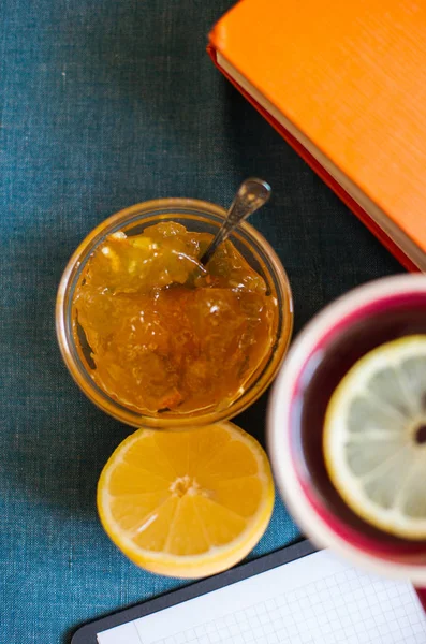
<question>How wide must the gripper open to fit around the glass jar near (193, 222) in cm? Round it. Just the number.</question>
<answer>8</answer>
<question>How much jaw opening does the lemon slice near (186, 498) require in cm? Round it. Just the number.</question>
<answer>6</answer>
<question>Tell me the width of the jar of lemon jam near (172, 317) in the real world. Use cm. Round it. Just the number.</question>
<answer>8</answer>
